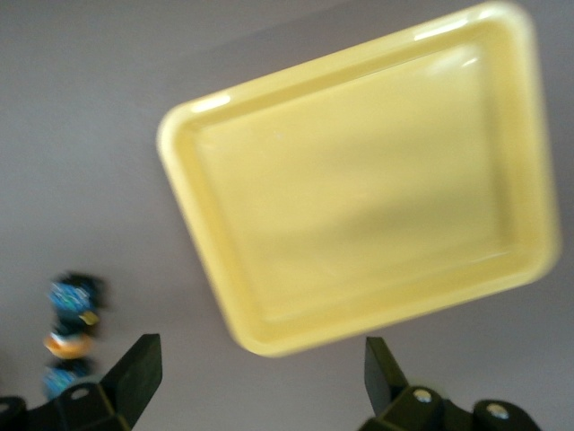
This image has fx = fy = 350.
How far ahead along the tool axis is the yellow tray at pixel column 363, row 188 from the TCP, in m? ~0.192 metres.
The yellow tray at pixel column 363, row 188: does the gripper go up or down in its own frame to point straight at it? Up.
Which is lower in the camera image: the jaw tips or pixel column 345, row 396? Pixel column 345, row 396.
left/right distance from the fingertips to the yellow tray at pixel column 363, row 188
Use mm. 87 millimetres to the right.
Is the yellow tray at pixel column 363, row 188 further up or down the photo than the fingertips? Up.
